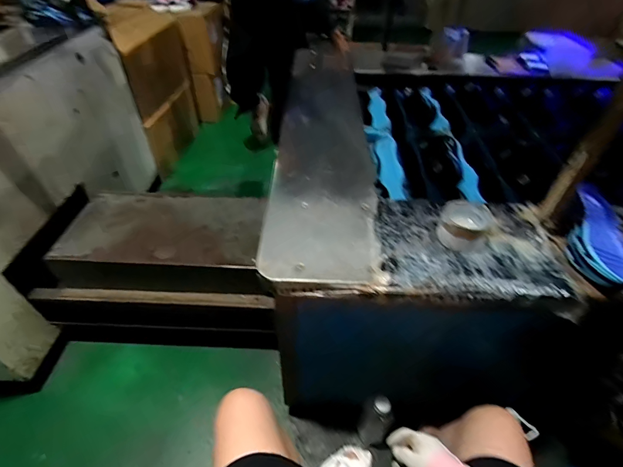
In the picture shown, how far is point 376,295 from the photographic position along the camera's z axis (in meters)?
0.55

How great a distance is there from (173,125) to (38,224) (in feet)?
2.54

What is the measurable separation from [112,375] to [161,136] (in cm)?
96.1

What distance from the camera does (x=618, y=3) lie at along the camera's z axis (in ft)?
1.21

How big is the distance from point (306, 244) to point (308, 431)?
60.5cm

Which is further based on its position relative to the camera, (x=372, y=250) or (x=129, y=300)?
(x=129, y=300)

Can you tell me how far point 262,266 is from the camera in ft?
1.88

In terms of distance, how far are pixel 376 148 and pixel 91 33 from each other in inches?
37.15

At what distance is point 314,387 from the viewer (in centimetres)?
80.1

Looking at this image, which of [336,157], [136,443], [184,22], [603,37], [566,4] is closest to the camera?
[603,37]

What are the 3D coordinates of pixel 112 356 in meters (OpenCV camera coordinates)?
(-0.615, 0.381, 1.050)

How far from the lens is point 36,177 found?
3.013 feet

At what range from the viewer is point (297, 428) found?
36.57 inches

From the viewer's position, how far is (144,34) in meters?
1.28

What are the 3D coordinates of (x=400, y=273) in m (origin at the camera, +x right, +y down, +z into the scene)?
(0.144, 0.064, 0.548)

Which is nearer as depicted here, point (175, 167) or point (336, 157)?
point (336, 157)

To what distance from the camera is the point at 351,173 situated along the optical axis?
72.9 cm

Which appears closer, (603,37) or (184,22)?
(603,37)

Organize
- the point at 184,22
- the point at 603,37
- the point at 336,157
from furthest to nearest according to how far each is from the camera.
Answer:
the point at 184,22 → the point at 336,157 → the point at 603,37

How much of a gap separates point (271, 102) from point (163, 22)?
1.709 ft

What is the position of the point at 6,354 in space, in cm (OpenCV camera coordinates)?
(-78.9, 31.3, 87.9)

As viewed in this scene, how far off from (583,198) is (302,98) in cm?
89.0

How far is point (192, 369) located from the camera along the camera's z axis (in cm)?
101.7
